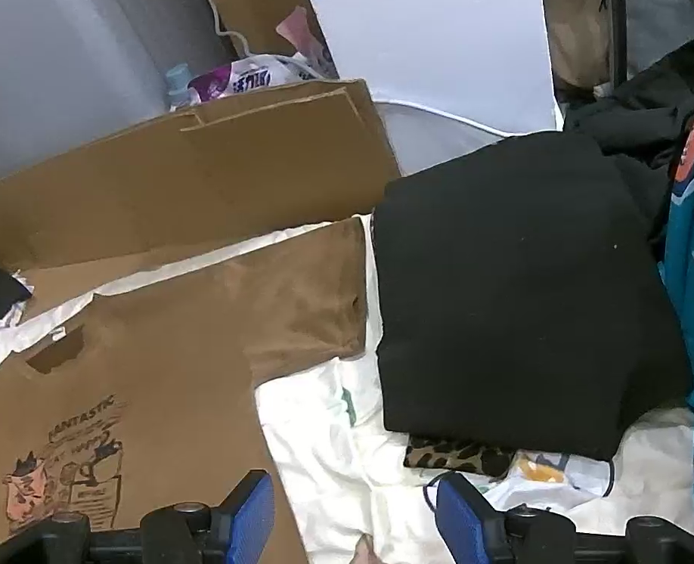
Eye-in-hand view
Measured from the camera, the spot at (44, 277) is 99.8 cm away.
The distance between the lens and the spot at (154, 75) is 78.0 cm.
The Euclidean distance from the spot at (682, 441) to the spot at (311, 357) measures 39.0 cm.
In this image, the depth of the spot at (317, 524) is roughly 47.2 cm.
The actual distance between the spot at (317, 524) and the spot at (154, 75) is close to 67.6 cm.
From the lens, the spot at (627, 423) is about 41.2 cm away.
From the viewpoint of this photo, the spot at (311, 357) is 60.8 cm away.
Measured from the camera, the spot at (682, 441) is 40.2 cm away.
